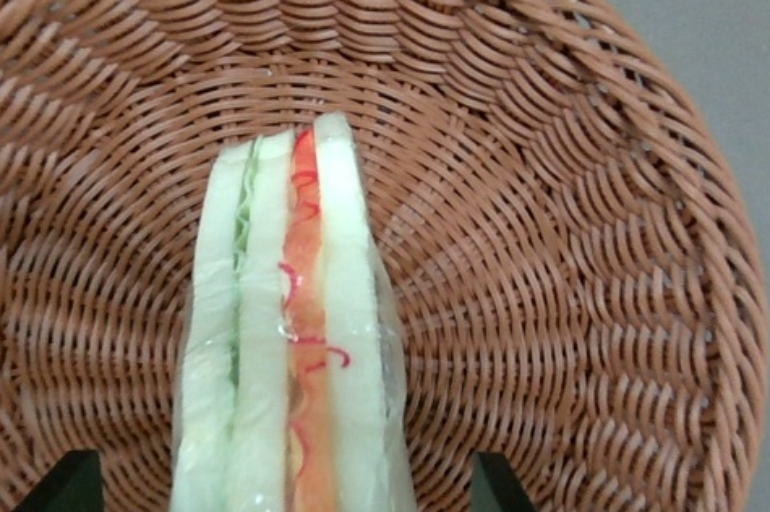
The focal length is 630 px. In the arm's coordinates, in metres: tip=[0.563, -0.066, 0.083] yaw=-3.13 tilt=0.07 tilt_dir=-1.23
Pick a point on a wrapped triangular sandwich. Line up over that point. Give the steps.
Wrapped triangular sandwich: pixel (292, 381)
Spot straight below the gripper: (291, 462)
Offset right in the picture ~ 0.002 m
Offset up in the picture ~ 0.026 m
Picture right, in the arm's axes = (cos(yaw), sin(yaw)) = (cos(-3.13), sin(-3.13)) = (-1.000, -0.012)
Picture up, in the arm's axes = (-sin(yaw), cos(yaw)) = (0.012, -1.000)
Move = offset right * picture right + offset up * picture up = 0.002 * (-1.000, -0.012) + 0.026 * (0.012, -1.000) = (-0.002, -0.026) m
Target = tip + move = (0.563, -0.066) + (-0.002, -0.026) = (0.561, -0.092) m
Distance to move = sqrt((-0.002)**2 + (-0.026)**2) = 0.026 m
Lined up to begin with (within 0.02 m)? 0.026 >= 0.02, so no
